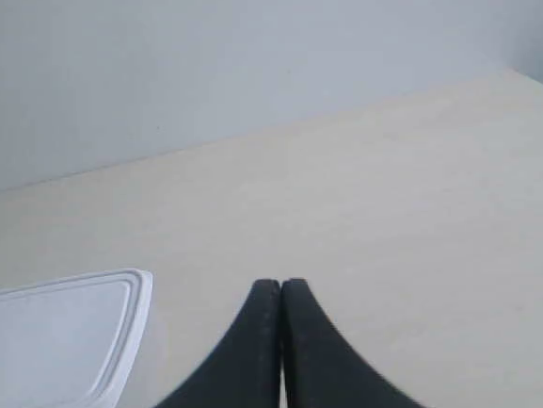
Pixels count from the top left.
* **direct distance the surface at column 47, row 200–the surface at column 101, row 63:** 8.0in
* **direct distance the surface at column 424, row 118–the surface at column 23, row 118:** 21.7in
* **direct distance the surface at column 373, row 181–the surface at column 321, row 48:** 9.0in
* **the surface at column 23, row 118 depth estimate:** 25.7in
